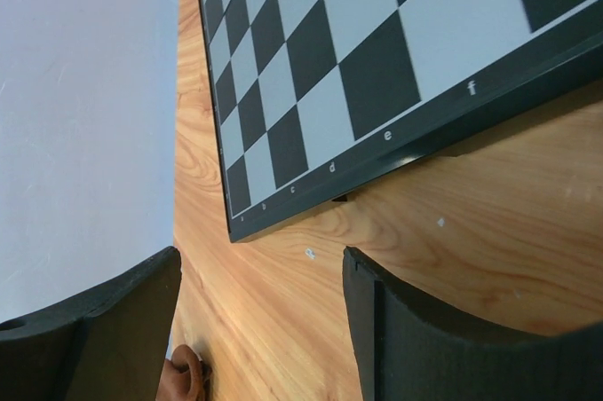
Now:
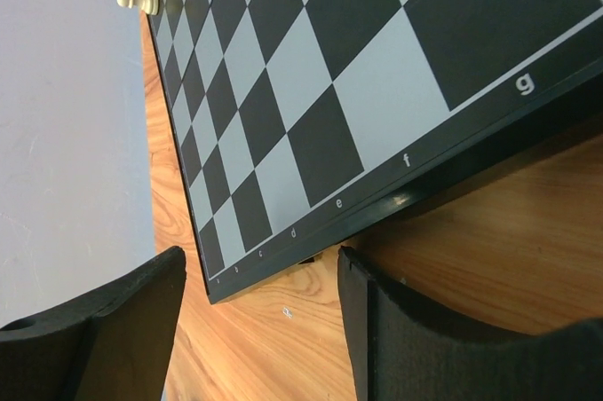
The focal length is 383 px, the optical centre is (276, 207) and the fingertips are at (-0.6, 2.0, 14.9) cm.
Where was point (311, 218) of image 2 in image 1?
[354, 151]
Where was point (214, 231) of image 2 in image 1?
[243, 169]
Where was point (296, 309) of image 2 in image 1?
[320, 249]
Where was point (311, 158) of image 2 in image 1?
[362, 88]
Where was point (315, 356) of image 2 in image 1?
[335, 296]
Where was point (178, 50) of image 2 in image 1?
out of view
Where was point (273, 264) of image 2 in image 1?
[303, 202]
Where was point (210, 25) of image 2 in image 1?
out of view
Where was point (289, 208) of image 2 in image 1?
[330, 142]
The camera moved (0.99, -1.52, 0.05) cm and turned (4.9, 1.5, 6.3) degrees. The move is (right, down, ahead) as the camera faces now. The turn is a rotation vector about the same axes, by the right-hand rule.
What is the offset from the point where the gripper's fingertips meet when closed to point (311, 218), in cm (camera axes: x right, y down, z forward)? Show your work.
In image 1: (354, 151)
Lens distortion: small
Without the rotation = (354, 151) rotated by (-4.9, -1.5, -6.3) degrees = (338, 177)
Parallax in y = 177 − 218 = -41 px
Pixels from centre = 177 − 207 = -30 px
Depth = (focal length × move down − pixels from centre × move ahead) ÷ parallax = (383 × (-1.52) − (-30) × 0.05) ÷ (-41) = (-582.16 − (-1.5)) ÷ (-41) = -580.66 ÷ (-41) = 14.2 cm
Right of the camera = (x − centre x) × depth ÷ focal length = (311 − 276) × 14.2 ÷ 383 = 1.3 cm
Down from the camera = (y − centre y) × depth ÷ focal length = (218 − 207) × 14.2 ÷ 383 = 0.4 cm
Offset = (right, down, depth) − fingertips = (1.3, 0.4, 14.2) − (-0.6, 2.0, 14.9) = (1.9, -1.6, -0.7) cm
Between the fingers? maybe
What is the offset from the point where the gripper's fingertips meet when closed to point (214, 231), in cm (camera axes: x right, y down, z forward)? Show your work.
In image 1: (243, 169)
Lens distortion: small
Without the rotation = (243, 169) rotated by (-4.9, -1.5, -6.3) degrees = (231, 206)
Parallax in y = 206 − 231 = -25 px
Pixels from centre = 206 − 207 = -1 px
Depth = (focal length × move down − pixels from centre × move ahead) ÷ parallax = (383 × (-1.52) − (-1) × 0.05) ÷ (-25) = (-582.16 − (-0.05)) ÷ (-25) = -582.11 ÷ (-25) = 23.3 cm
Right of the camera = (x − centre x) × depth ÷ focal length = (214 − 276) × 23.3 ÷ 383 = -3.8 cm
Down from the camera = (y − centre y) × depth ÷ focal length = (231 − 207) × 23.3 ÷ 383 = 1.5 cm
Offset = (right, down, depth) − fingertips = (-3.8, 1.5, 23.3) − (-0.6, 2.0, 14.9) = (-3.2, -0.5, 8.4) cm
Between the fingers? no
